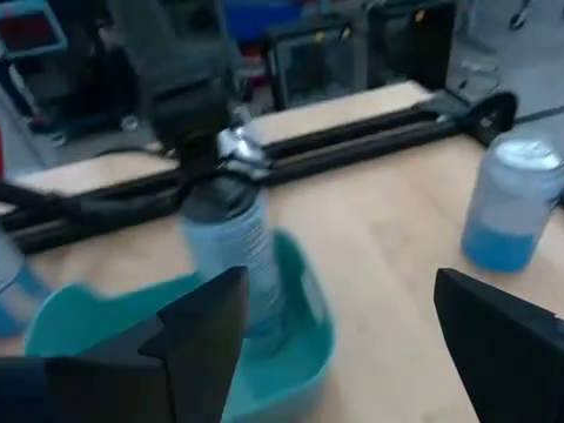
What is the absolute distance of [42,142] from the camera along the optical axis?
8.432ft

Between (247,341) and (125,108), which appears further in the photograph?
(125,108)

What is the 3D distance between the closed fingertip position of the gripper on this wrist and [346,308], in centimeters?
25.2

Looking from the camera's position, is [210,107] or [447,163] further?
[447,163]

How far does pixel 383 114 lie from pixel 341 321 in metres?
0.343

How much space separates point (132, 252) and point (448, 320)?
0.408 m

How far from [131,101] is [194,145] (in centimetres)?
240.9

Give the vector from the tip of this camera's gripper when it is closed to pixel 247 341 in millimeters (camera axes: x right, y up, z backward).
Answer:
(-44, -82, -190)

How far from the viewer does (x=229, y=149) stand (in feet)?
1.587

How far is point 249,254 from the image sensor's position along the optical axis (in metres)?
0.237

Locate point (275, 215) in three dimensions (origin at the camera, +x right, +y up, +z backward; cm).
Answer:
(-0.7, -0.5, -45.6)

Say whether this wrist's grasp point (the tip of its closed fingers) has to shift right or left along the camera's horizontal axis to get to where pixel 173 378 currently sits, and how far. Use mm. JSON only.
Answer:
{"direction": "left", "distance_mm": 35}

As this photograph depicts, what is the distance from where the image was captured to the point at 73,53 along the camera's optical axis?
7.728 ft

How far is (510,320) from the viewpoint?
0.231ft

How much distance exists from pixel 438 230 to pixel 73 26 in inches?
100.68

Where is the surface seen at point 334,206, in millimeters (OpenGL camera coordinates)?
(63, 6, -452)

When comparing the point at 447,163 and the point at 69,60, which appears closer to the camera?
the point at 447,163

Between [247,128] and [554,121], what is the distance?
7.088ft

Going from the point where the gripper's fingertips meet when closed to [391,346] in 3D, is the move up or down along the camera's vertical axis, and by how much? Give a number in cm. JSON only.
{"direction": "down", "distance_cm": 9.4}

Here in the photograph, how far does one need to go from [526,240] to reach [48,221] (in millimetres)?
519

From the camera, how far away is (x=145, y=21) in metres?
0.411

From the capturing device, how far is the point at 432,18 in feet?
6.951

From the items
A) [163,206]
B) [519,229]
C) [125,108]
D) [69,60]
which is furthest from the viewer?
[125,108]

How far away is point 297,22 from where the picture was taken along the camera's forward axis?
6.706ft

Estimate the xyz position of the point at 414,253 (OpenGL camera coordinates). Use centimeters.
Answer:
(13.6, -4.3, -38.2)

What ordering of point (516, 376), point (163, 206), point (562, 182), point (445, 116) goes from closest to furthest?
point (516, 376), point (562, 182), point (163, 206), point (445, 116)

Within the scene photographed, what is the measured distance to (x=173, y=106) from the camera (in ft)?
1.284
